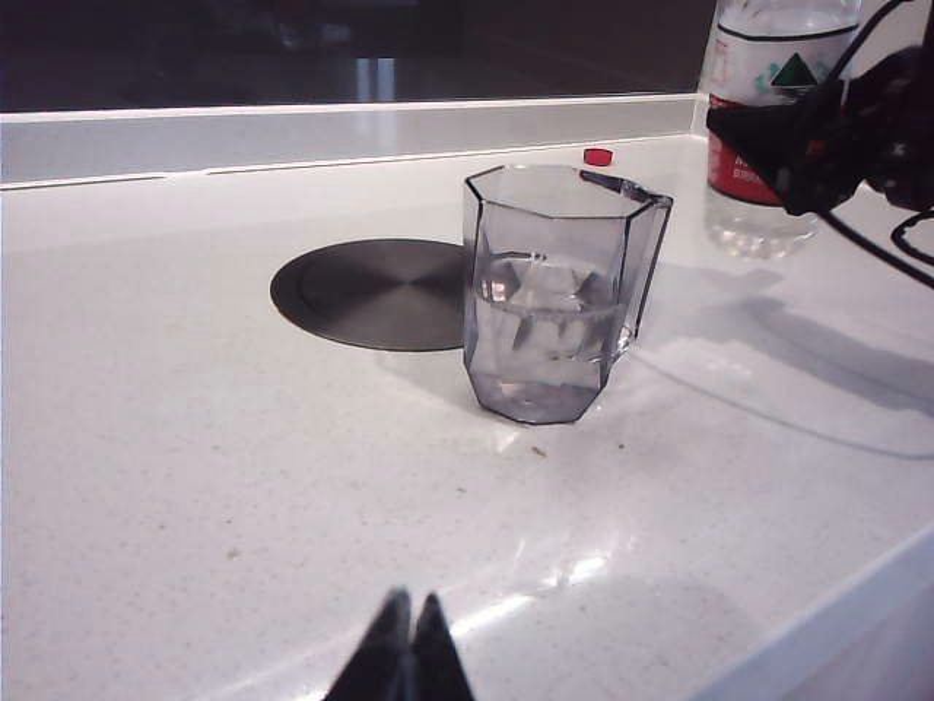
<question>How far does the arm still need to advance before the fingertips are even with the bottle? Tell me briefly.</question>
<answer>Roughly 307 millimetres.</answer>
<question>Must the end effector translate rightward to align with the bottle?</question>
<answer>yes</answer>
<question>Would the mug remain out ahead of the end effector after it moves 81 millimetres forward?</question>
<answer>yes</answer>
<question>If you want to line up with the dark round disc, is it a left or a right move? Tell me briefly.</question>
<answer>Hmm, left.</answer>
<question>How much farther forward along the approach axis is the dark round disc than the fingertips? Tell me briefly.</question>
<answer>Around 315 millimetres to go.</answer>
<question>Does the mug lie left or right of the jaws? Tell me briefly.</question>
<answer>Right, as far as I can tell.</answer>
